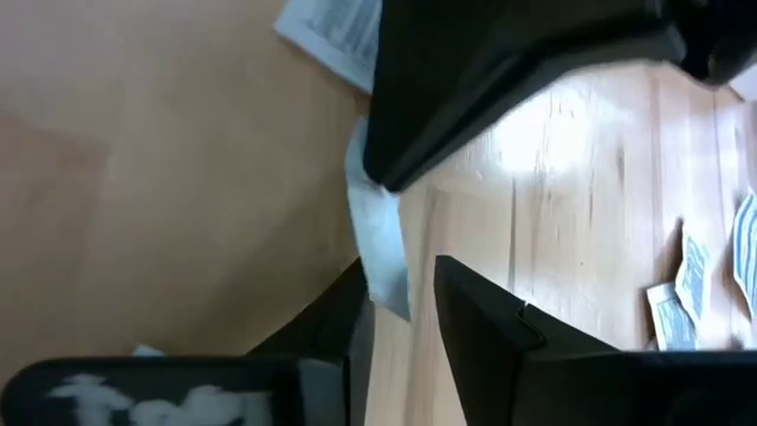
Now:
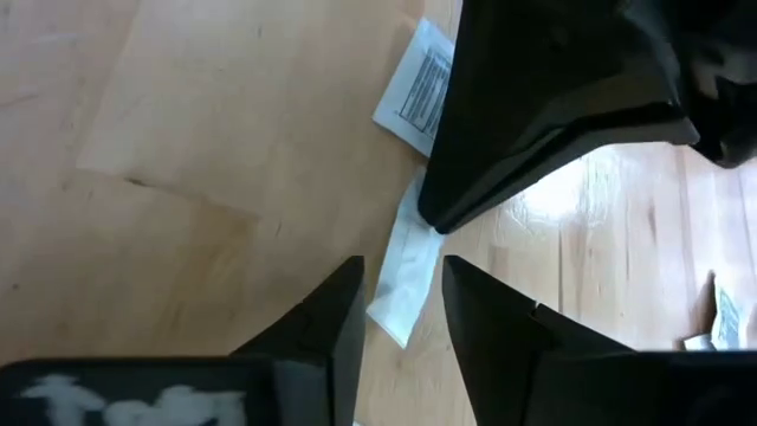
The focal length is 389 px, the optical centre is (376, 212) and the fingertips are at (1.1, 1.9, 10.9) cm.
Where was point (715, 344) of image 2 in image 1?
[678, 293]
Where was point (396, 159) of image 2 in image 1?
[312, 83]
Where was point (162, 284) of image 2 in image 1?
out of view
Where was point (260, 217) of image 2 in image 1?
[112, 148]
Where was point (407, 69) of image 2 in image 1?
out of view
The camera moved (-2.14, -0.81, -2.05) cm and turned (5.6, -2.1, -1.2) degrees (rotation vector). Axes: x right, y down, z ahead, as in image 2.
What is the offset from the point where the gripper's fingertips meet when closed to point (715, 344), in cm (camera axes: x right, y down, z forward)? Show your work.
In image 1: (678, 293)
Lens distortion: small
Without the rotation = (678, 293) rotated by (-5.6, 2.1, 1.2) degrees = (708, 344)
Disparity in x = 708 - 715 = -7 px, too small to triangulate
Depth ≈ 22.1 cm
Right of the camera ≈ 19.5 cm
Down from the camera ≈ 7.7 cm
From the fingertips = (right, down, depth) - fingertips = (19.5, 7.7, 22.1) - (1.1, 1.9, 10.9) = (18.4, 5.8, 11.2) cm
Would the fingertips close on that exact spot? no
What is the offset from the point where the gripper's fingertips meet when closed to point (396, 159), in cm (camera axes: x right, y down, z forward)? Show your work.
In image 1: (312, 83)
Lens distortion: small
Without the rotation = (312, 83) rotated by (-5.6, 2.1, 1.2) degrees = (330, 123)
Disparity in x = 330 - 396 = -66 px
Pixels from centre = 330 - 376 = -46 px
Depth = (focal length * move right - pixels from centre * move ahead) / disparity = (389 * (-2.14) - (-46) * (-2.05)) / (-66) = (-832.46 - 94.3) / (-66) = -926.76 / (-66) = 14.0 cm
Right of the camera = (x - centre x) * depth / focal length = (396 - 376) * 14.0 / 389 = 0.7 cm
Down from the camera = (y - centre y) * depth / focal length = (159 - 212) * 14.0 / 389 = -1.9 cm
From the fingertips = (right, down, depth) - fingertips = (0.7, -1.9, 14.0) - (1.1, 1.9, 10.9) = (-0.4, -3.8, 3.1) cm
Would the fingertips close on that exact spot? no
